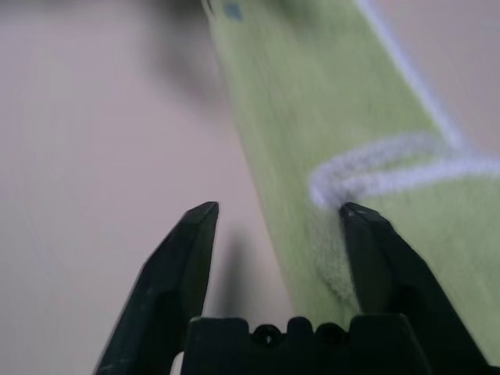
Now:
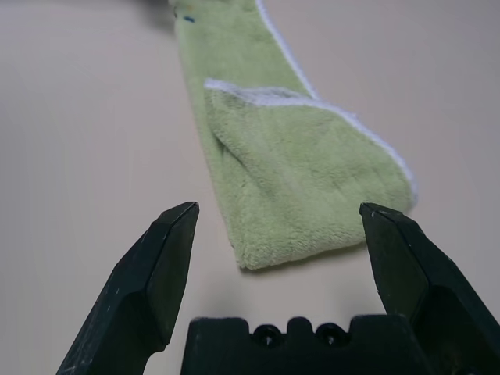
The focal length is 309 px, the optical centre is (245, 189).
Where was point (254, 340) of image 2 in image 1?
on the gripper
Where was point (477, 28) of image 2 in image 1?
out of view
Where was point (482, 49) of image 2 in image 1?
out of view
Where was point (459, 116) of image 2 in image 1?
out of view
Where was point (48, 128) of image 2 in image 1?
[56, 239]
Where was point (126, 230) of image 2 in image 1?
out of view
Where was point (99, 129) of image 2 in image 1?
[128, 232]
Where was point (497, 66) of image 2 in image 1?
out of view
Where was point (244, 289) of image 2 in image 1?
out of view
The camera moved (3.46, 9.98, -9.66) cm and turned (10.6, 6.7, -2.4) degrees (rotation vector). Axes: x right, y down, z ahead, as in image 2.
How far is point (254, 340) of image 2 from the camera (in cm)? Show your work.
Same point in image 1: it moves with the camera, so can't triangulate
Depth ≈ 6.3 cm
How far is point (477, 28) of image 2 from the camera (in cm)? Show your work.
Same point in image 1: out of view, so can't triangulate
Depth ≈ 40.4 cm
